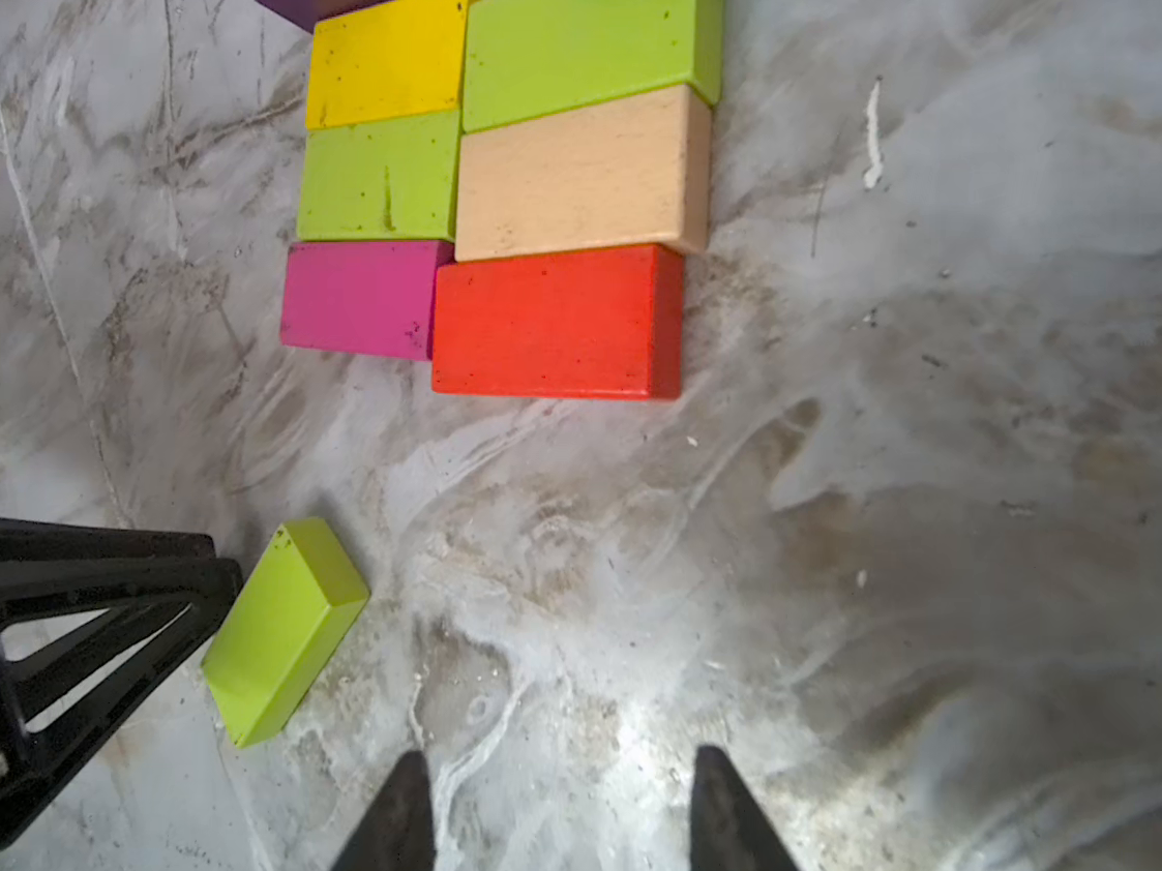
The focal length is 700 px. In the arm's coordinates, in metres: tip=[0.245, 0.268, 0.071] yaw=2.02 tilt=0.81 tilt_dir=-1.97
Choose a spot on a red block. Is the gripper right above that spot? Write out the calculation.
Red block: pixel (566, 324)
Going straight down, the gripper lands at: (722, 689)
Offset right in the picture ~ -0.026 m
Offset up in the picture ~ 0.069 m
Picture right, in the arm's axes = (cos(yaw), sin(yaw)) = (cos(2.02), sin(2.02)) = (-0.434, 0.901)
Picture up, in the arm's axes = (-sin(yaw), cos(yaw)) = (-0.901, -0.434)
Move = offset right * picture right + offset up * picture up = -0.026 * (-0.434, 0.901) + 0.069 * (-0.901, -0.434) = (-0.051, -0.053) m
New position = tip + move = (0.245, 0.268) + (-0.051, -0.053) = (0.194, 0.215) m
Length of the move = sqrt((-0.051)**2 + (-0.053)**2) = 0.074 m
Lined up (within 0.02 m)? 0.074 >= 0.02, so no
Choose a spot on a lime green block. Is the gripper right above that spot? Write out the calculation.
Lime green block: pixel (607, 30)
Going straight down, the gripper lands at: (722, 689)
Offset right in the picture ~ -0.015 m
Offset up in the picture ~ 0.126 m
Picture right, in the arm's axes = (cos(yaw), sin(yaw)) = (cos(2.02), sin(2.02)) = (-0.434, 0.901)
Picture up, in the arm's axes = (-sin(yaw), cos(yaw)) = (-0.901, -0.434)
Move = offset right * picture right + offset up * picture up = -0.015 * (-0.434, 0.901) + 0.126 * (-0.901, -0.434) = (-0.107, -0.068) m
New position = tip + move = (0.245, 0.268) + (-0.107, -0.068) = (0.138, 0.200) m
Length of the move = sqrt((-0.107)**2 + (-0.068)**2) = 0.127 m
Lined up (within 0.02 m)? 0.127 >= 0.02, so no
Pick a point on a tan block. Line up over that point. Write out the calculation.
Tan block: pixel (593, 177)
Going straight down, the gripper lands at: (722, 689)
Offset right in the picture ~ -0.019 m
Offset up in the picture ~ 0.098 m
Picture right, in the arm's axes = (cos(yaw), sin(yaw)) = (cos(2.02), sin(2.02)) = (-0.434, 0.901)
Picture up, in the arm's axes = (-sin(yaw), cos(yaw)) = (-0.901, -0.434)
Move = offset right * picture right + offset up * picture up = -0.019 * (-0.434, 0.901) + 0.098 * (-0.901, -0.434) = (-0.080, -0.060) m
New position = tip + move = (0.245, 0.268) + (-0.080, -0.060) = (0.165, 0.208) m
Length of the move = sqrt((-0.080)**2 + (-0.060)**2) = 0.100 m
Lined up before the move (within 0.02 m)? 0.100 >= 0.02, so no
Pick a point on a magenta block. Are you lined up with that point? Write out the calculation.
Magenta block: pixel (359, 289)
Going straight down, the gripper lands at: (722, 689)
Offset right in the picture ~ -0.091 m
Offset up in the picture ~ 0.085 m
Picture right, in the arm's axes = (cos(yaw), sin(yaw)) = (cos(2.02), sin(2.02)) = (-0.434, 0.901)
Picture up, in the arm's axes = (-sin(yaw), cos(yaw)) = (-0.901, -0.434)
Move = offset right * picture right + offset up * picture up = -0.091 * (-0.434, 0.901) + 0.085 * (-0.901, -0.434) = (-0.037, -0.119) m
New position = tip + move = (0.245, 0.268) + (-0.037, -0.119) = (0.208, 0.149) m
Length of the move = sqrt((-0.037)**2 + (-0.119)**2) = 0.125 m
Lined up (within 0.02 m)? 0.125 >= 0.02, so no
